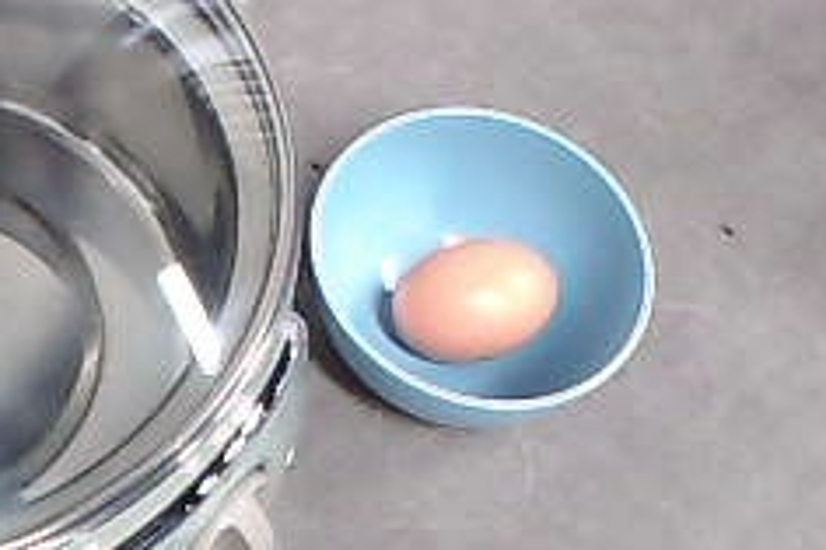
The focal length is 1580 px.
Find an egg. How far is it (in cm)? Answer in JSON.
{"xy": [470, 299], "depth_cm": 54.0}
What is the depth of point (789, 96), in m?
0.666
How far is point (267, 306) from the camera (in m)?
0.426
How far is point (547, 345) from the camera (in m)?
0.556
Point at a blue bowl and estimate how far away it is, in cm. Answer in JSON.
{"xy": [439, 176], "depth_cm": 57.5}
